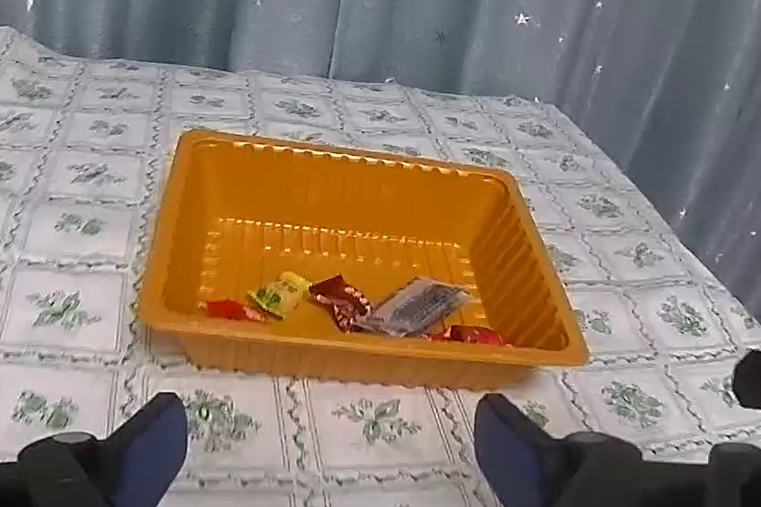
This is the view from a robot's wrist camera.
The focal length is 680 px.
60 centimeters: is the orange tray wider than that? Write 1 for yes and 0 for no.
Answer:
0
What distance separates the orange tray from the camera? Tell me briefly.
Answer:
From where the picture was taken, the orange tray is about 54.5 centimeters away.
